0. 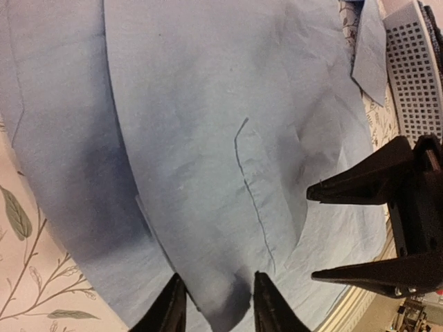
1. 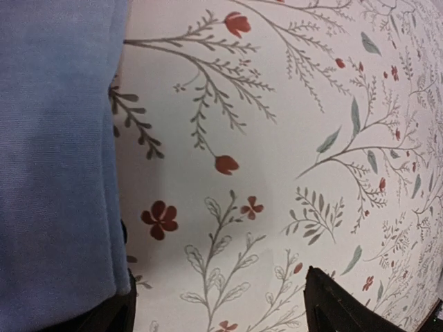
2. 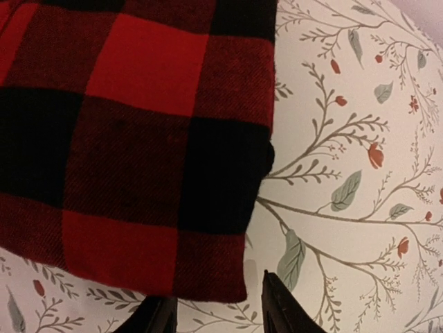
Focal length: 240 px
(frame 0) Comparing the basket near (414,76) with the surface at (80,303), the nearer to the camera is the surface at (80,303).
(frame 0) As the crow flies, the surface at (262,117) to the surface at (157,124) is 78 millimetres.
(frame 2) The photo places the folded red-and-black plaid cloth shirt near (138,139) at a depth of 73 millimetres.
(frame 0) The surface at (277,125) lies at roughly 175 millimetres from the camera.
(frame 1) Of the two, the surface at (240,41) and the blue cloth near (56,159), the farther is the surface at (240,41).
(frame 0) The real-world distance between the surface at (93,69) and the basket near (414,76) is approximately 441 millimetres.
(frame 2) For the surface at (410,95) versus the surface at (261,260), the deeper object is the surface at (410,95).
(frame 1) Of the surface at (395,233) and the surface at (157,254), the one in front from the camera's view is the surface at (157,254).
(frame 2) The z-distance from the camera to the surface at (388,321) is 123 millimetres.
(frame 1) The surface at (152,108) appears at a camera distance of 97 millimetres.
